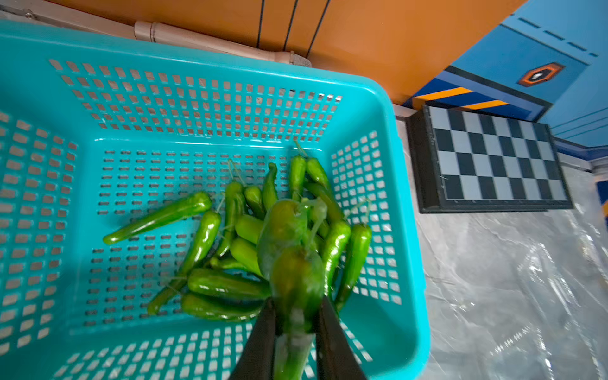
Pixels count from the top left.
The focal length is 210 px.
[request] Left or right: which lateral move takes the gripper away from the curved pepper at (357, 248)? Return JSON.
[reply] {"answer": "left"}
[request] To reach the teal basket at (127, 120), does the curved pepper at (357, 248) need to go left or right, judging by the image? Return JSON.
[reply] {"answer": "left"}
[request] To get to the curved pepper at (357, 248), what vertical direction in the photo does the teal basket at (127, 120) need to move in? Return JSON.
[reply] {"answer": "down"}
